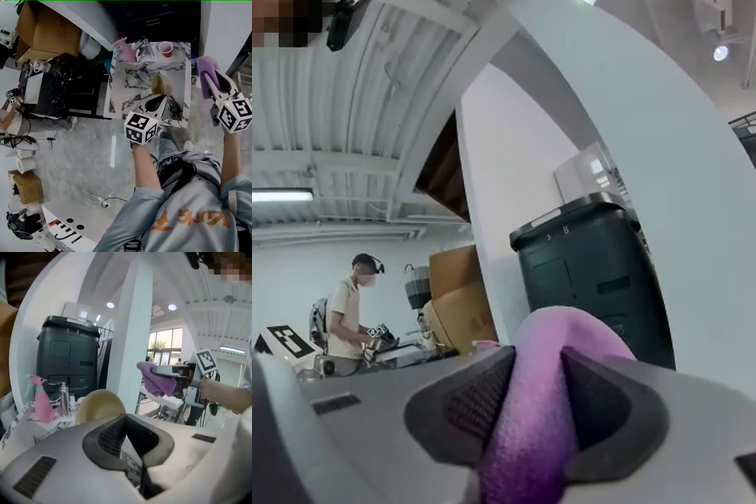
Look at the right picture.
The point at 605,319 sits 55 centimeters from the camera.
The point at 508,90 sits 196 centimeters from the camera.
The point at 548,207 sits 153 centimeters from the camera.
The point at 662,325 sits 46 centimeters from the camera.
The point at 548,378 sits 9 centimeters from the camera.
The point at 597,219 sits 58 centimeters from the camera.
